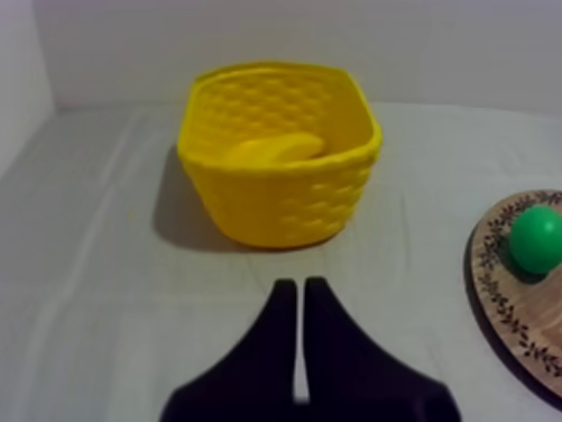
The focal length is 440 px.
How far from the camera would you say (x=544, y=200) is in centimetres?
47.5

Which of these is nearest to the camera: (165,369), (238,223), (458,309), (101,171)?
(165,369)

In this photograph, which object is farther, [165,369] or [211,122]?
[211,122]

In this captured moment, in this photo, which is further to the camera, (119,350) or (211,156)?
(211,156)

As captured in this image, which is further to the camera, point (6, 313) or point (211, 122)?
point (211, 122)

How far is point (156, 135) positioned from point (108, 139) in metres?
0.08

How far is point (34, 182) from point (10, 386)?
0.35 m

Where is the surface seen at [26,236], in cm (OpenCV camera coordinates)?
(-31.7, 3.1, 47.2)

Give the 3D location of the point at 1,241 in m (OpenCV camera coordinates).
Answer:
(-0.353, 0.038, 0.465)

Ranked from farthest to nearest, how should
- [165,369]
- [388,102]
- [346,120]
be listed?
[388,102], [346,120], [165,369]

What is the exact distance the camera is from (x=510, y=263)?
15.95 inches

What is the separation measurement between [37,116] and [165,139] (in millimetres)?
253

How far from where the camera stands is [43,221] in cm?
49.3

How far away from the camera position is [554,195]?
48.2cm

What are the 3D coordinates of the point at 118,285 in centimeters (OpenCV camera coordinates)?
(-16.4, 7.5, 41.2)

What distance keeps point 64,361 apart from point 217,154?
0.31 m

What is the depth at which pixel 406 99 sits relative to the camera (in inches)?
28.06

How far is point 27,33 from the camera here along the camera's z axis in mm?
591

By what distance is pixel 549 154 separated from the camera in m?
0.59

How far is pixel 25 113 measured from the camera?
61.5 centimetres

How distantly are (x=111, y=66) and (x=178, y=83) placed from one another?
0.409 ft

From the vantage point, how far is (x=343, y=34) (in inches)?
25.56

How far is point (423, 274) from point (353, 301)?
80 mm
